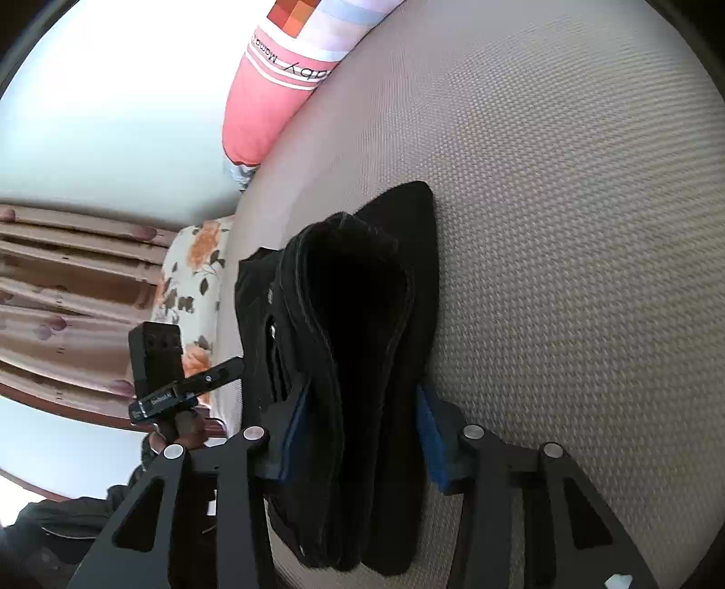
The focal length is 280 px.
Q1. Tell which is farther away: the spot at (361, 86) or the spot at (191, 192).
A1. The spot at (191, 192) sits farther back.

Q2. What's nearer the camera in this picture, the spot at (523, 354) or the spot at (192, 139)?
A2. Going with the spot at (523, 354).

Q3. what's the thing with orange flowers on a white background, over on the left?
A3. looks like a pillow

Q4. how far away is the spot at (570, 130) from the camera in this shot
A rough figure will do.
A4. It's 7 cm away.

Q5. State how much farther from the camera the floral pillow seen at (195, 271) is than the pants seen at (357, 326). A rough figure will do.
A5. 66 cm, approximately.

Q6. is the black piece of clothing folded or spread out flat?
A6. folded up

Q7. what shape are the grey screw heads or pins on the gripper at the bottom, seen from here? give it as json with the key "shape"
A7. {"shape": "round"}

